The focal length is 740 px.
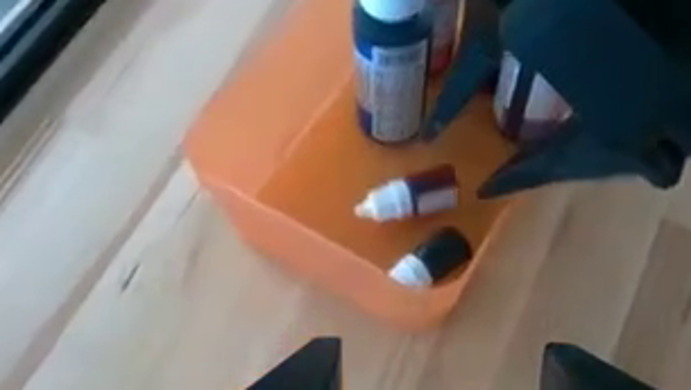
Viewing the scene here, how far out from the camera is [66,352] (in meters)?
0.320

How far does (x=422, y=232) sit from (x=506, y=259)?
41 mm

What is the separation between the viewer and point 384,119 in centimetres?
34.7

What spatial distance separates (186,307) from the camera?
1.079 ft

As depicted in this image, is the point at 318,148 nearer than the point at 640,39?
No

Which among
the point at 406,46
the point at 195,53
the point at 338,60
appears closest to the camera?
the point at 406,46

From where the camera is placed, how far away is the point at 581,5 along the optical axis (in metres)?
0.177

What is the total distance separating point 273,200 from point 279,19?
115 millimetres

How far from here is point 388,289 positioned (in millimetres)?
279

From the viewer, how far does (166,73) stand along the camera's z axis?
39.7cm

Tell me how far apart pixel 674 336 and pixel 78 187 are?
0.286 meters

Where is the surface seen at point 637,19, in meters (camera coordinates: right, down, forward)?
(0.068, -0.041, 0.170)

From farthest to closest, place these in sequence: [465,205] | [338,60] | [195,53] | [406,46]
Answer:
[195,53] → [338,60] → [465,205] → [406,46]

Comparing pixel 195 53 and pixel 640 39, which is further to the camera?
pixel 195 53

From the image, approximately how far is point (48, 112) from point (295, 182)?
13.5 cm

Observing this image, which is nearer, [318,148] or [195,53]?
[318,148]

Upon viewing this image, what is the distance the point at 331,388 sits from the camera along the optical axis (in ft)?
0.288

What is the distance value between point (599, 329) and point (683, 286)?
0.046 meters

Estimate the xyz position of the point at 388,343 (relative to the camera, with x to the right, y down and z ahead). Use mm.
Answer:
(19, 65, 317)

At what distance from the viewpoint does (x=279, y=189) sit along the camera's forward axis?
14.06 inches

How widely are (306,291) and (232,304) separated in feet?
0.111

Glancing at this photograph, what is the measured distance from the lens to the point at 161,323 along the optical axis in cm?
32.6

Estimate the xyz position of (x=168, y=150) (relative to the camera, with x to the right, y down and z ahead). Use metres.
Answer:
(-0.087, -0.021, 0.372)
